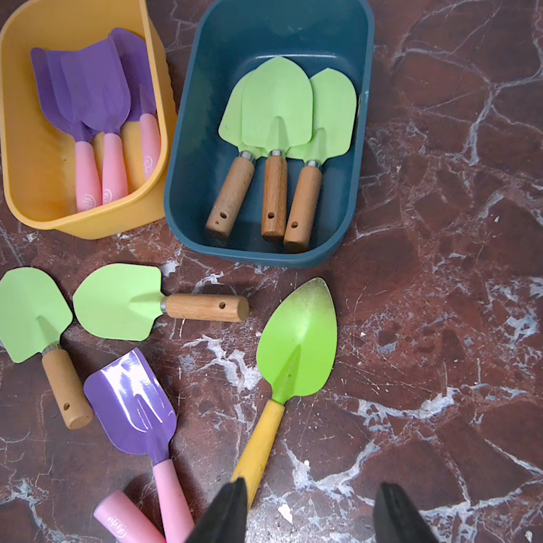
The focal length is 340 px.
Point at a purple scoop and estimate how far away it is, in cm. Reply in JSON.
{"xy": [126, 396], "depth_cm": 32.1}
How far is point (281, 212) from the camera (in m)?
0.313
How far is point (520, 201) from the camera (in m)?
0.319
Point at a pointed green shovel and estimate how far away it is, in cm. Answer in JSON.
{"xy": [297, 342], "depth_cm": 32.1}
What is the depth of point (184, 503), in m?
0.301
